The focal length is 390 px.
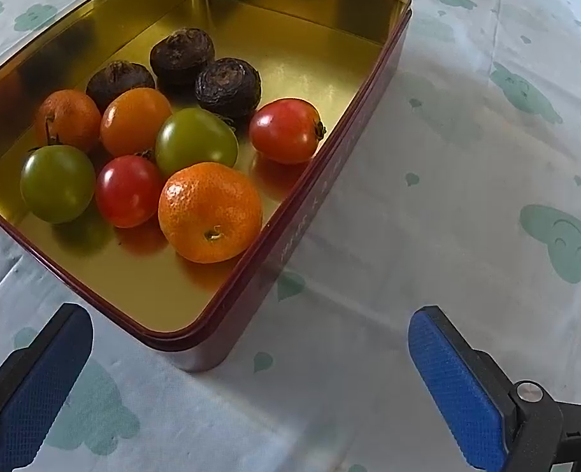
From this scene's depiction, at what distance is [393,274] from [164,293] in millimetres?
98

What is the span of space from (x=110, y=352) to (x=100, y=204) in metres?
0.063

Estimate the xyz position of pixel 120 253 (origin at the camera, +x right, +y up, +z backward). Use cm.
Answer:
(-7.6, -0.9, -16.4)

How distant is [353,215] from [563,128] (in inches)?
7.30

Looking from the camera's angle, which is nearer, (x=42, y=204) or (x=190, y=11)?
(x=42, y=204)

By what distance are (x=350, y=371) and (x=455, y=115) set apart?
164 millimetres

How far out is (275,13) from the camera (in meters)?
0.258

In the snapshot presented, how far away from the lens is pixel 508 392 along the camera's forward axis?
72 millimetres

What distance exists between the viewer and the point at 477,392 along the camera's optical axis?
0.075 meters

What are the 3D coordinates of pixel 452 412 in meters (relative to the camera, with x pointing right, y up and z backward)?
(0.041, -0.044, -0.085)

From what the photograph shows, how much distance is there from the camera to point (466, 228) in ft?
0.596

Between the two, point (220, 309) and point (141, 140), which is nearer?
point (220, 309)

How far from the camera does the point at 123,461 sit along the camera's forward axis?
0.405 ft

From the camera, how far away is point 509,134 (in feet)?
0.708

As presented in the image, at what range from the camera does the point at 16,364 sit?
0.228 ft

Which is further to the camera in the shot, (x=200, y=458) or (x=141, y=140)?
(x=141, y=140)

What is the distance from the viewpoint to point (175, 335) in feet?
0.335

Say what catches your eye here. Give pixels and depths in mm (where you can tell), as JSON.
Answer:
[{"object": "tin", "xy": [311, 209]}, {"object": "tangerine", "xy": [211, 211], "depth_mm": 138}]
